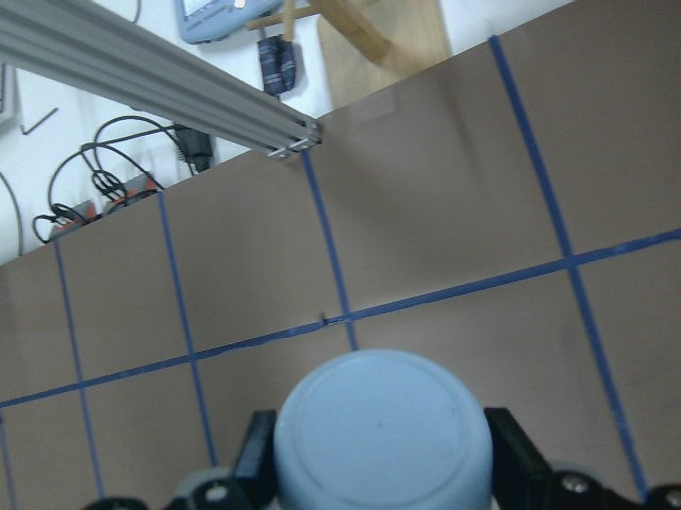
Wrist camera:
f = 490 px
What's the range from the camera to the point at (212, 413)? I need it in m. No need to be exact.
0.65 metres

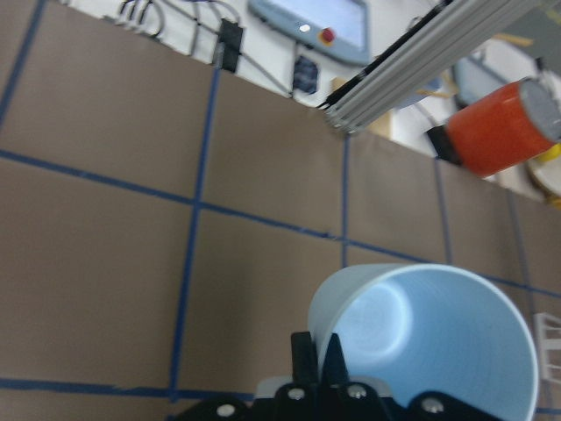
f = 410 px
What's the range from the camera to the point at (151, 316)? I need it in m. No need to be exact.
0.47 metres

